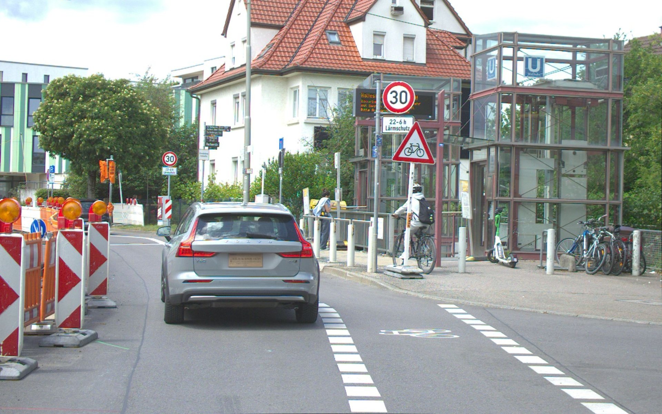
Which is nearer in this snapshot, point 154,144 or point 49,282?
point 49,282

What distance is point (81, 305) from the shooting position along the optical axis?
12276mm

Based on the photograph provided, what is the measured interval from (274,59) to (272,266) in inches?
1697

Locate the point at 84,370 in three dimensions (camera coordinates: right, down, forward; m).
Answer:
(-2.14, 1.46, 10.34)

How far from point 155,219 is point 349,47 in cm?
1236

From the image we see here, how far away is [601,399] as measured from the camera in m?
9.36

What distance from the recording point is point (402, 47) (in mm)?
56615

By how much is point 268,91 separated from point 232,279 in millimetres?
43358

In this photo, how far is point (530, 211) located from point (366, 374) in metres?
15.8

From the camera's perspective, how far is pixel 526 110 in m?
25.5

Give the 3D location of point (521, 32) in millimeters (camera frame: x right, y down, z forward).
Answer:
(4207, -3679, 25738)

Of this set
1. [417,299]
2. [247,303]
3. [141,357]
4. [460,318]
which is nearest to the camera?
[141,357]

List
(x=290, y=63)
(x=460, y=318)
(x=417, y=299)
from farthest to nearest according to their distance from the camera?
1. (x=290, y=63)
2. (x=417, y=299)
3. (x=460, y=318)

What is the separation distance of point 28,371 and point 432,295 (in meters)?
9.74

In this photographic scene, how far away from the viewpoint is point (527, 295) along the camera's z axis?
18.6 metres

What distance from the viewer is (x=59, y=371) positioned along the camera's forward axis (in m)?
10.4

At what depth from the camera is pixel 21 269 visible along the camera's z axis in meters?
9.93

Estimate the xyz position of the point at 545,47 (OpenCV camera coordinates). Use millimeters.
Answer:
(4711, -3340, 25657)

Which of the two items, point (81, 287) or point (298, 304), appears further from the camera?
point (298, 304)

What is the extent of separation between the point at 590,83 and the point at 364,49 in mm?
30809

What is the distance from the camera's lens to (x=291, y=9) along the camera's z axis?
196ft

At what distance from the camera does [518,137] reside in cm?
2556

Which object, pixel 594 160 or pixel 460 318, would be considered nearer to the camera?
pixel 460 318
